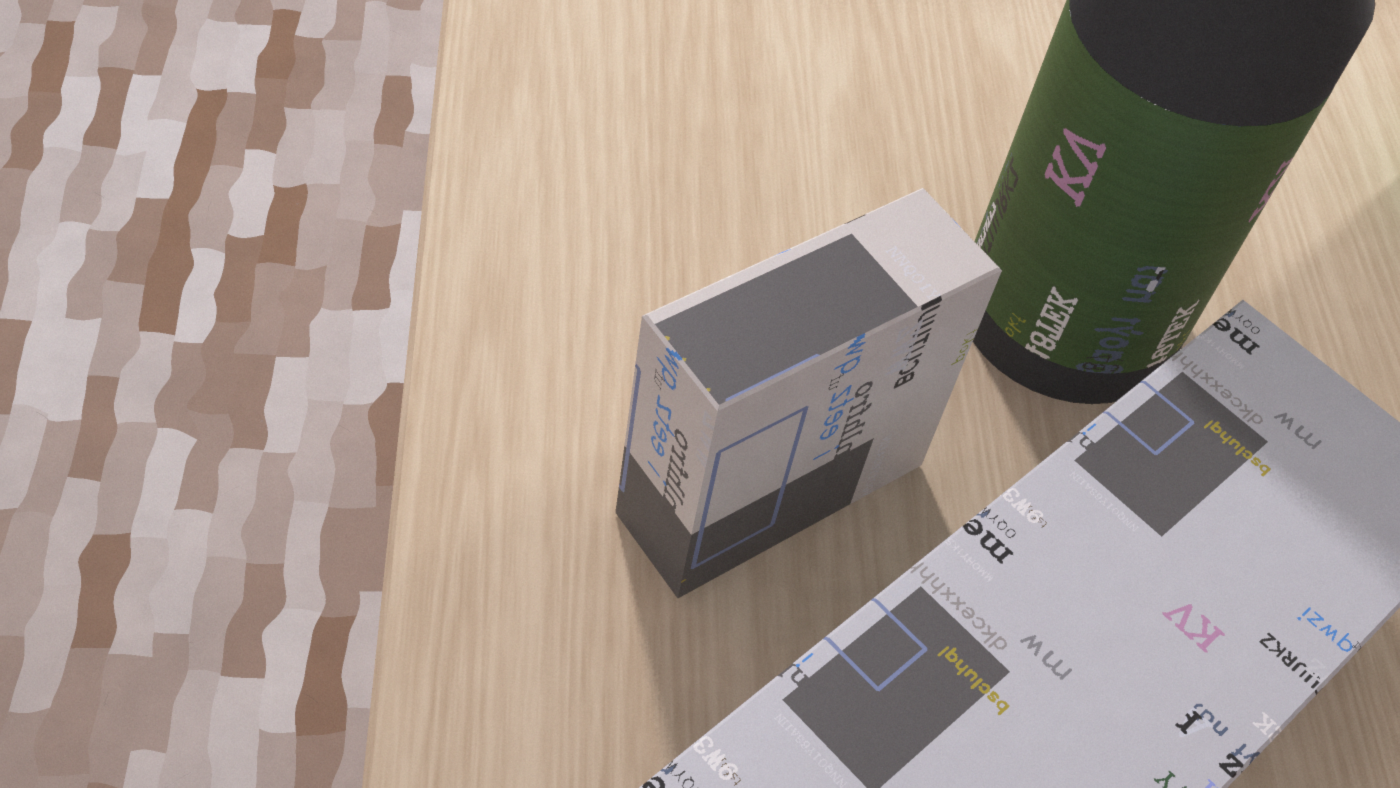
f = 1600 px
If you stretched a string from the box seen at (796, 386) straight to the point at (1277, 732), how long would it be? Around 12.2 centimetres.
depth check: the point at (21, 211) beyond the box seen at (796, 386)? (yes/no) Yes.
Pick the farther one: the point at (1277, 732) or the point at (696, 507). The point at (696, 507).
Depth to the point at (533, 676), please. Around 39.0 centimetres.
